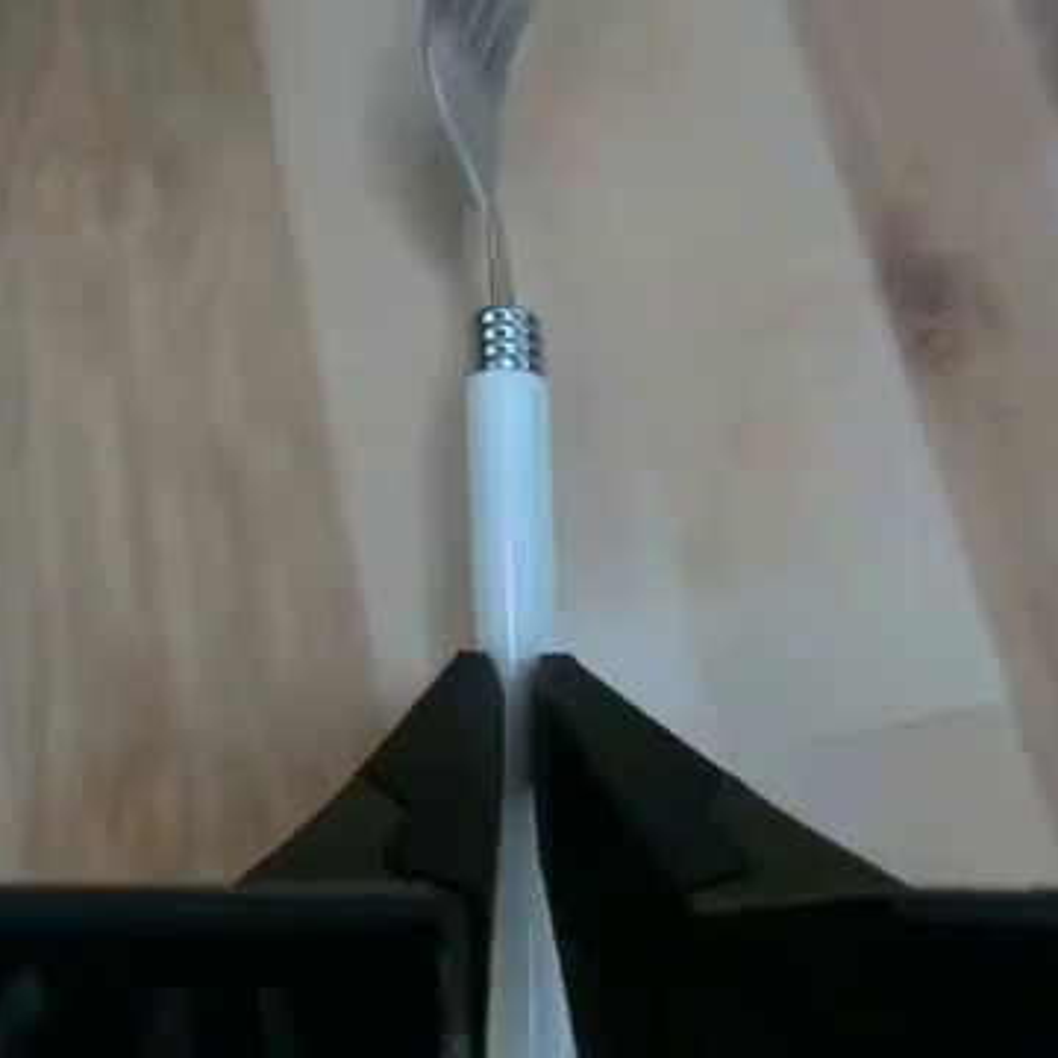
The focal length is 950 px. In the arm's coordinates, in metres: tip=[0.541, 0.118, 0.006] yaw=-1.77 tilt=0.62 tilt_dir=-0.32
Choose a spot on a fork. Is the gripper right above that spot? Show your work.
Fork: pixel (506, 556)
Spot straight below the gripper: (511, 691)
Gap right in the picture ~ -0.002 m
Gap up in the picture ~ 0.014 m
Picture right, in the arm's axes = (cos(yaw), sin(yaw)) = (cos(-1.77), sin(-1.77)) = (-0.198, -0.980)
Picture up, in the arm's axes = (-sin(yaw), cos(yaw)) = (0.980, -0.198)
Move = gap right * picture right + gap up * picture up = -0.002 * (-0.198, -0.980) + 0.014 * (0.980, -0.198) = (0.014, -0.001) m
Target = tip + move = (0.541, 0.118) + (0.014, -0.001) = (0.555, 0.117) m
Length of the move = sqrt(0.014**2 + (-0.001)**2) = 0.014 m
Lined up (within 0.02 m)? 0.014 < 0.02, so yes
